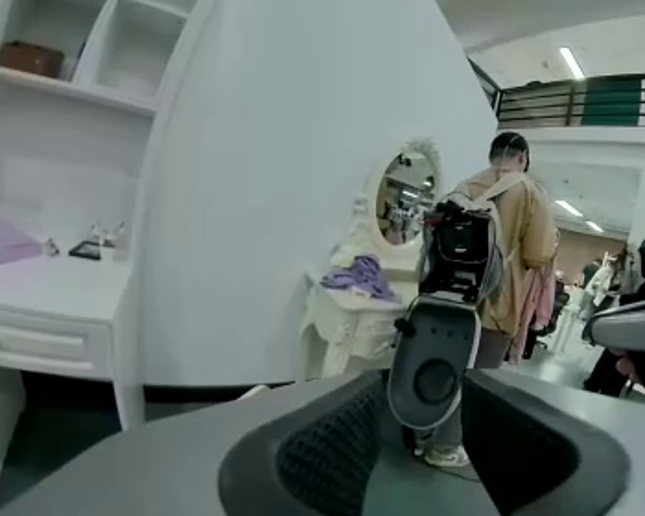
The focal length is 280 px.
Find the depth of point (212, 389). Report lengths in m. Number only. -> 1.4
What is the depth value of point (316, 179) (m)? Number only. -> 1.3
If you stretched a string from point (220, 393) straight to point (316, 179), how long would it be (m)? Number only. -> 1.2
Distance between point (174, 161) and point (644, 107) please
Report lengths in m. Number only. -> 4.6
